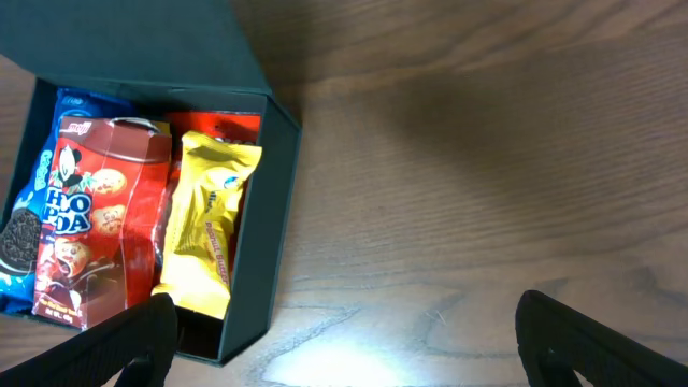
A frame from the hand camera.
How much more must the gripper move forward for its fingers to be level with the yellow packet at <218, 162>, in m?
0.146 meters.

Left or right: where is the yellow packet at <218, 162> relative to the jaws?
Left.

